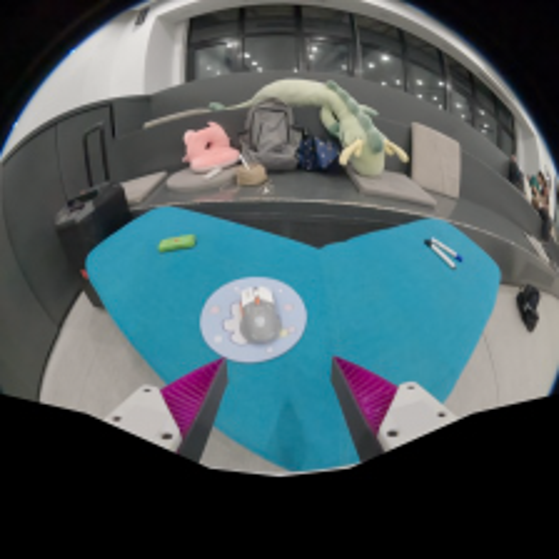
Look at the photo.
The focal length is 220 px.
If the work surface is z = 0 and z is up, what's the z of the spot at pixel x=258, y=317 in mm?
43 millimetres
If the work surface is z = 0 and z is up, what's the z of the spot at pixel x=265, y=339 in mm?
20 millimetres
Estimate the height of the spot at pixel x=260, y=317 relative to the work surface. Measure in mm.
43 millimetres
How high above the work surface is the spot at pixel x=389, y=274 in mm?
0 millimetres
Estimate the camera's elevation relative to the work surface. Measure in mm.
328 millimetres
